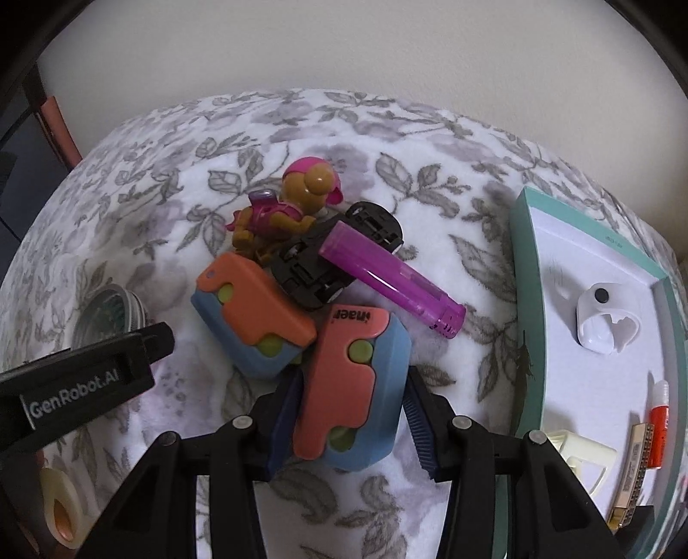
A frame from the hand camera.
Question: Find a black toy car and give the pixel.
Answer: (310, 266)

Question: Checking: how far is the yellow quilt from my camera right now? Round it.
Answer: I can't spot any yellow quilt.

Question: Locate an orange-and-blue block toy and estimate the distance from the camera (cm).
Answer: (350, 383), 10 cm

